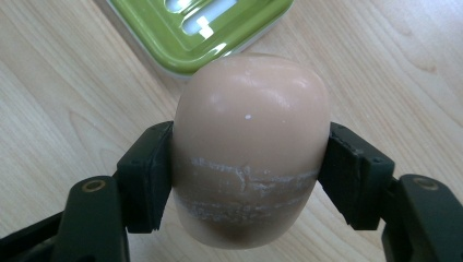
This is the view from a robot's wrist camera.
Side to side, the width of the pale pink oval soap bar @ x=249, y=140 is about 5.4 cm.
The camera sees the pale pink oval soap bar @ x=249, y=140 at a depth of 7.4 cm.
